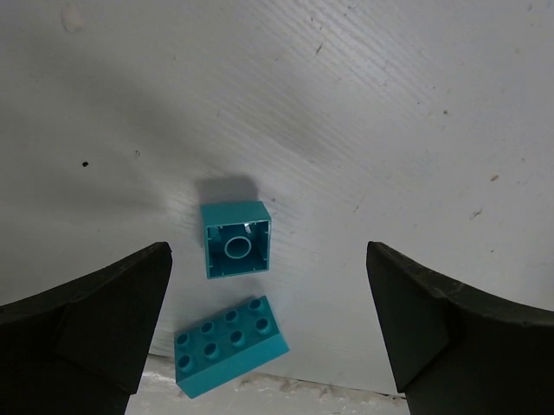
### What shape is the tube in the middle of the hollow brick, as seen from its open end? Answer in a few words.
A round ring

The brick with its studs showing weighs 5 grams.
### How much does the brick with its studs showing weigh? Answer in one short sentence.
It weighs 5 grams.

### Which is closer: the spot at pixel (456, 178), the square teal plastic brick at (235, 239)?
The square teal plastic brick at (235, 239).

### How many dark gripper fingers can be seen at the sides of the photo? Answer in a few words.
Two gripper fingers

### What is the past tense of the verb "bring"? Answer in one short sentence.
The past tense of "bring" is "brought".

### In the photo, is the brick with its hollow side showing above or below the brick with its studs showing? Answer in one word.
Above

